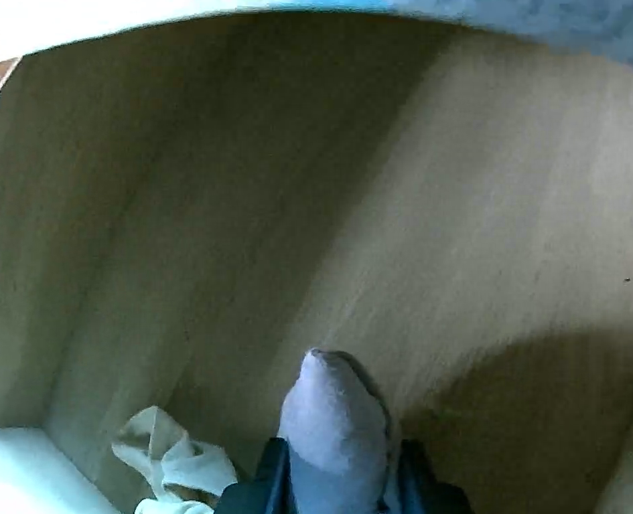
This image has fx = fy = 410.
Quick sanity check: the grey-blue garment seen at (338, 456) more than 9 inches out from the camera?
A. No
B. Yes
A. No
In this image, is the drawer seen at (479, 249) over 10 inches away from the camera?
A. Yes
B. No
B. No
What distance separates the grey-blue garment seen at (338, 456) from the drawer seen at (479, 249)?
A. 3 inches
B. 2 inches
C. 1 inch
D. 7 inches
A. 3 inches
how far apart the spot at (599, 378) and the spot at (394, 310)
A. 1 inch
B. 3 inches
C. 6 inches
B. 3 inches
